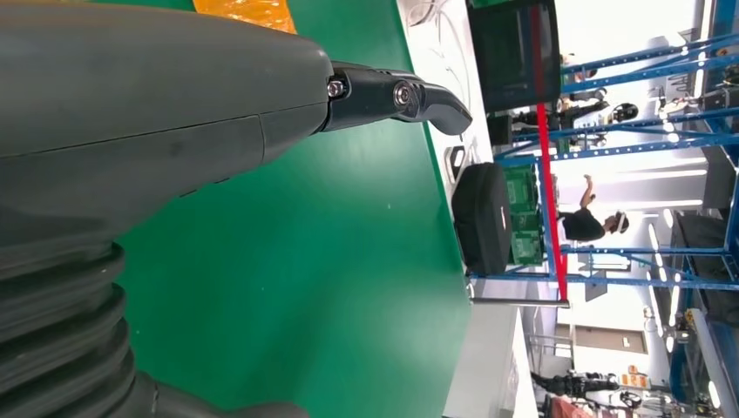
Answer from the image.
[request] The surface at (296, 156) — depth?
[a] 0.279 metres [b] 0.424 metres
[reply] b
